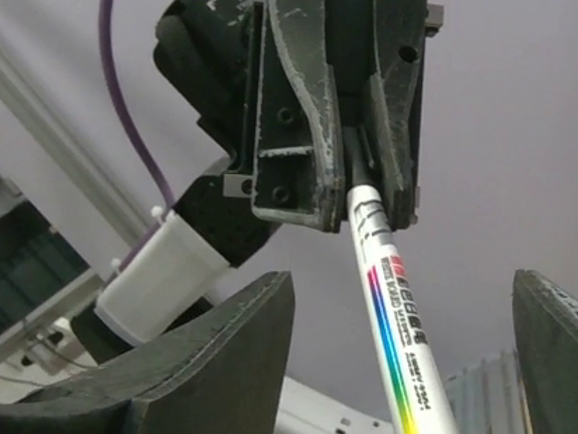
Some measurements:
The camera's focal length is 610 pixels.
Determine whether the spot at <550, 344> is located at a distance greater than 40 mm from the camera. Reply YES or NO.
YES
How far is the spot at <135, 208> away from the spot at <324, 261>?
The distance separating the spot at <135, 208> and the spot at <324, 261> is roughly 256 mm.
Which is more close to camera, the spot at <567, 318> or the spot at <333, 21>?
Looking at the spot at <567, 318> and the spot at <333, 21>, the camera sits closer to the spot at <567, 318>.
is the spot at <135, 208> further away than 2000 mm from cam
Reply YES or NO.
NO
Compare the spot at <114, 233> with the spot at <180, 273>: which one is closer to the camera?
From the camera's viewpoint, the closer of the spot at <114, 233> and the spot at <180, 273> is the spot at <180, 273>.
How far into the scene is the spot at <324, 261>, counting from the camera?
The distance from the camera to the spot at <324, 261> is 789 mm.
